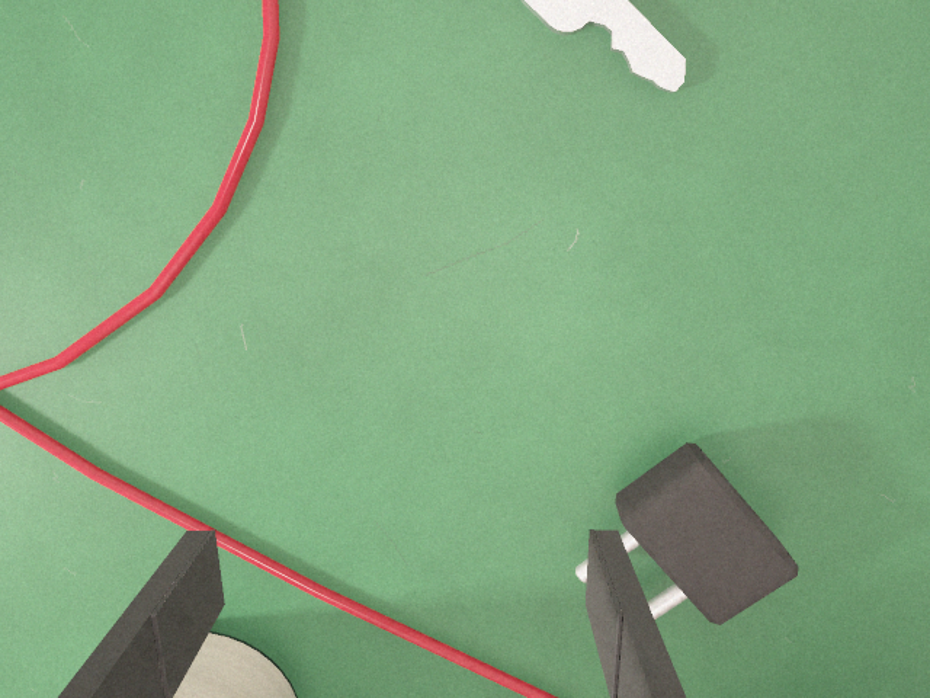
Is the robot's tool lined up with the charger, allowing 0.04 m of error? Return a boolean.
False
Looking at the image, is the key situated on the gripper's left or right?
Right
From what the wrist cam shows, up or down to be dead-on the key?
Up
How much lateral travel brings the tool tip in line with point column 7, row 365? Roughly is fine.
Left: 0.11 m
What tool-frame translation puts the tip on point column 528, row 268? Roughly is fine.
Right: 0.02 m; up: 0.04 m; forward: 0.06 m
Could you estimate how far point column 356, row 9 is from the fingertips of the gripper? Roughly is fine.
0.12 m
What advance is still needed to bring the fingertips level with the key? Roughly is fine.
0.06 m
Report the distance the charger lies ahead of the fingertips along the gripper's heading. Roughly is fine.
0.04 m
